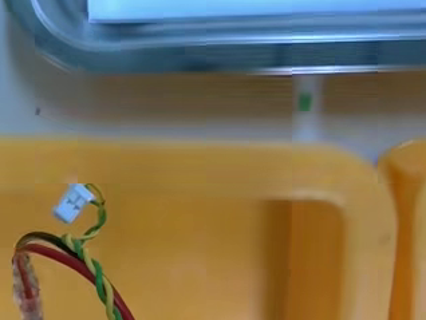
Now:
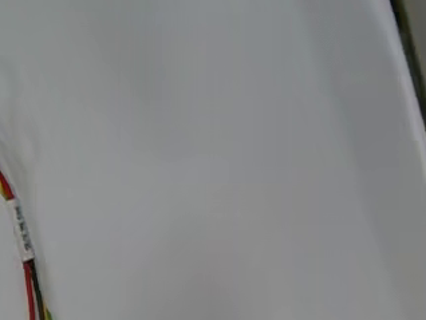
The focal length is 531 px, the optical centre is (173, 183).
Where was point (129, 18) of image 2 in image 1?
out of view
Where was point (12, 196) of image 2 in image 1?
out of view
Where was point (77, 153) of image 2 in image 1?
out of view
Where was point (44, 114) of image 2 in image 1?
out of view
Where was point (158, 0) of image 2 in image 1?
out of view
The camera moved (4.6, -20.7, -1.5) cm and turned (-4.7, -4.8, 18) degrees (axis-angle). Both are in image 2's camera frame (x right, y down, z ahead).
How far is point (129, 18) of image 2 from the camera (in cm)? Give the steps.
In image 1: out of view, so can't triangulate
Depth by eye ≈ 17.3 cm
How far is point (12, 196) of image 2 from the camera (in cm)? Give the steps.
In image 1: out of view, so can't triangulate
Depth by eye ≈ 19.0 cm
